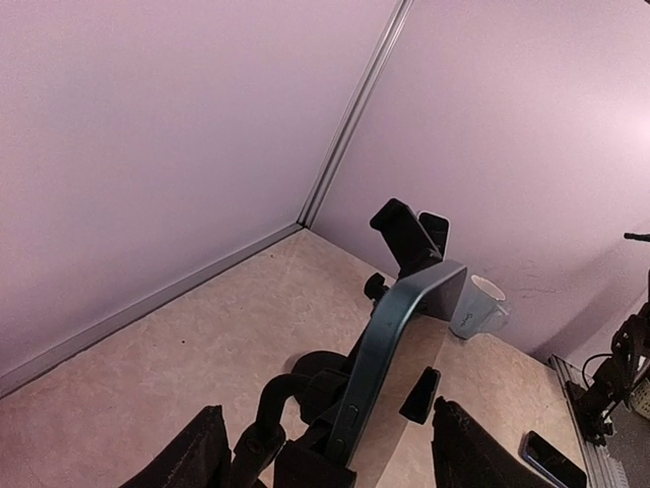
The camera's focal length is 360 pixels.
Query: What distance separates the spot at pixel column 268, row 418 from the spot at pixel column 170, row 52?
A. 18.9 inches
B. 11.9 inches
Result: B
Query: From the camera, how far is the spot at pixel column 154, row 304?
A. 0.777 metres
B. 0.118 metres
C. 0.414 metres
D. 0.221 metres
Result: C
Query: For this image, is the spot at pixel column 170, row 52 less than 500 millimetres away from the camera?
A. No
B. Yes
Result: B
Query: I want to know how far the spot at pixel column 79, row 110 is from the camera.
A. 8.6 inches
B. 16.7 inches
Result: A
